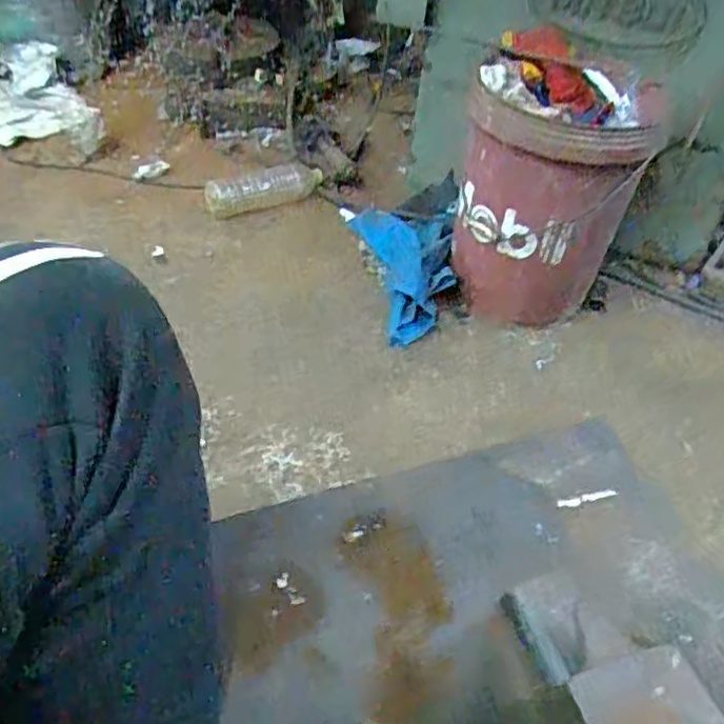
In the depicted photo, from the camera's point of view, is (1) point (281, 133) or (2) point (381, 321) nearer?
(2) point (381, 321)

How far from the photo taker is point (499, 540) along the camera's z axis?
490 mm

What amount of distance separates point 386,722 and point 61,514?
0.730 ft

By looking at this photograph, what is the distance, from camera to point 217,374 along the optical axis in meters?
1.365

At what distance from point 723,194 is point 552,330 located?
0.404 m

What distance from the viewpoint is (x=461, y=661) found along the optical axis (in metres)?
0.426

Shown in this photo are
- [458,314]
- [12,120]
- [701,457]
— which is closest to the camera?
[701,457]

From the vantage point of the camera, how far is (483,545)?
0.485 meters

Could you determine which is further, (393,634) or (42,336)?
(393,634)

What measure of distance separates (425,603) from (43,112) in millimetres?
1440

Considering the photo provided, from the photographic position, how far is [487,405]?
1.104 m

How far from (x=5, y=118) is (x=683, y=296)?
1.437 m

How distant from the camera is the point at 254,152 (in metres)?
1.569

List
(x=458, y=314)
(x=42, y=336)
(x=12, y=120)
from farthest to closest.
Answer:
(x=12, y=120)
(x=458, y=314)
(x=42, y=336)

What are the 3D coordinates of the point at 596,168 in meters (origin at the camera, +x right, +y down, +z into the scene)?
(0.335, -0.276, 0.986)

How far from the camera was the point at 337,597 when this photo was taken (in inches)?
17.72

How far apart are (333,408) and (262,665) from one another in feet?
2.080

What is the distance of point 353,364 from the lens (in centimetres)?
112.0

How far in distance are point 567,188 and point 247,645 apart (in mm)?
817

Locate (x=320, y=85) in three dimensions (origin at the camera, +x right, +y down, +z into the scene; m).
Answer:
(-0.105, -0.698, 1.743)

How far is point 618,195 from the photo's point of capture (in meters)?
1.035

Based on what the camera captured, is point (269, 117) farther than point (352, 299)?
Yes

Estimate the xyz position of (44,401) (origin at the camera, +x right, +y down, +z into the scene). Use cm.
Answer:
(-14.6, 1.8, 31.7)
